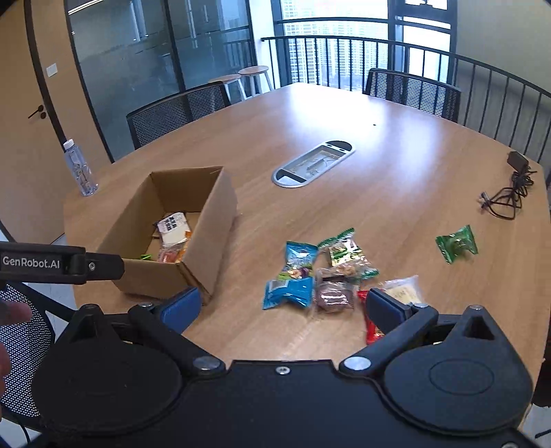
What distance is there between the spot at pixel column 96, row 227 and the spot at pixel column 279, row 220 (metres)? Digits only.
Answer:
0.426
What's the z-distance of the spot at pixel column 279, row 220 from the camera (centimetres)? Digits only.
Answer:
44.3
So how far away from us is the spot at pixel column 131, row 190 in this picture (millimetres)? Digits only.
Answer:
575
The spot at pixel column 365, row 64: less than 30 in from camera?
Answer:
No
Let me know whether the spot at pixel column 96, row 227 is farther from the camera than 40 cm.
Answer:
Yes
